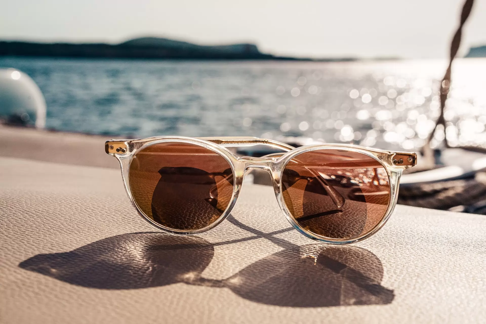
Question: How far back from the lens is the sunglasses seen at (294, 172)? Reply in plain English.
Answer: Maybe 0.248m.

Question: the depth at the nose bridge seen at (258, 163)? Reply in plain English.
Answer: Somewhere near 0.250m.

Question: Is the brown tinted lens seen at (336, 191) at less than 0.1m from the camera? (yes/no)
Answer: No.

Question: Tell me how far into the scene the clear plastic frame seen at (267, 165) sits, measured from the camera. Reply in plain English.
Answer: 0.251m, roughly.

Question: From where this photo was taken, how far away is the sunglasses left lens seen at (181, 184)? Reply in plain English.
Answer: Around 0.242m.

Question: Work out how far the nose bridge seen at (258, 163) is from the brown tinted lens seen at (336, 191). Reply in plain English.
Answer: I get 0.039m.

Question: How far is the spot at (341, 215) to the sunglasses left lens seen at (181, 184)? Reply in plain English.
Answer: It comes to 0.074m.

